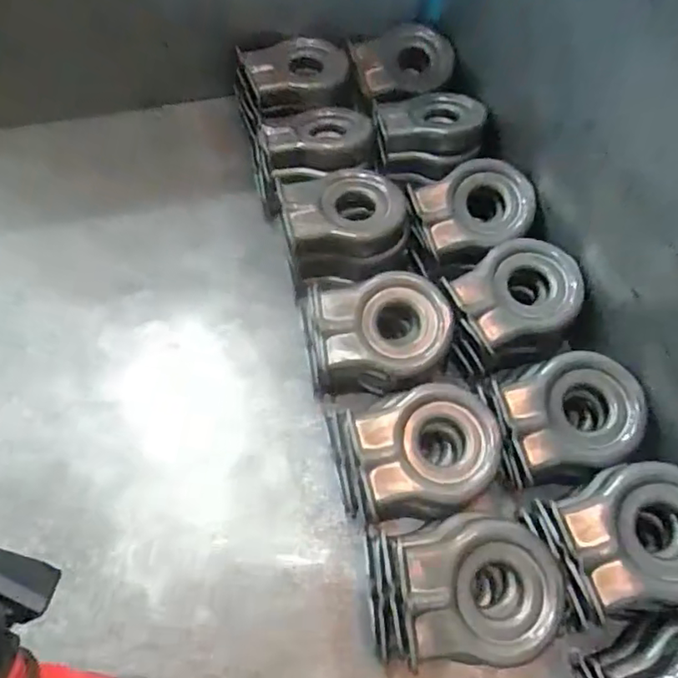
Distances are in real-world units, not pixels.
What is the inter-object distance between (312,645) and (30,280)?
1.459 ft

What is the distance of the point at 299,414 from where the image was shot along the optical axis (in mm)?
553

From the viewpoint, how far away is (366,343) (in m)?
0.517

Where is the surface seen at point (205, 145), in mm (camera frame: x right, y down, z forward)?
(-156, -226, 690)

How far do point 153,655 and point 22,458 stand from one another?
0.204 metres

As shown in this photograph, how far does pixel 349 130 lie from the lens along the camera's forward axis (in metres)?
0.635

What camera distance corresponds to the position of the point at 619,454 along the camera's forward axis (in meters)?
0.463

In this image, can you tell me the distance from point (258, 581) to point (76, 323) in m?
0.307

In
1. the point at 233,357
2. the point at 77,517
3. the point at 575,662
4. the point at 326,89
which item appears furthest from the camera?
the point at 326,89

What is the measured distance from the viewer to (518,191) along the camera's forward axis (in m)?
0.573

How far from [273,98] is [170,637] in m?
0.536

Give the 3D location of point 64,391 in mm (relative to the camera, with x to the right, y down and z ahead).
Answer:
(-256, 49, 551)

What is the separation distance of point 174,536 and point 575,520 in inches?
12.77

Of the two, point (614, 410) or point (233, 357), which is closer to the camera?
point (614, 410)

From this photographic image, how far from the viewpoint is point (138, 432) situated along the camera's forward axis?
0.541m

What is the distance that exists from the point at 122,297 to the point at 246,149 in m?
0.231

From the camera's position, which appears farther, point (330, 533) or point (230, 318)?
point (230, 318)

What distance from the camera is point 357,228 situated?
1.824 feet

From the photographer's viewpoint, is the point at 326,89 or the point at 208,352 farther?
the point at 326,89

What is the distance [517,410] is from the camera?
48.4 centimetres

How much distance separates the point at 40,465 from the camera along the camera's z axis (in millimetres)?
518

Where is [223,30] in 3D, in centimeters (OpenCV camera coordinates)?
(-13.3, -35.6, 67.9)

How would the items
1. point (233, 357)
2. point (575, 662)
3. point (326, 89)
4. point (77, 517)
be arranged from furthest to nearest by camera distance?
point (326, 89) > point (233, 357) > point (77, 517) > point (575, 662)
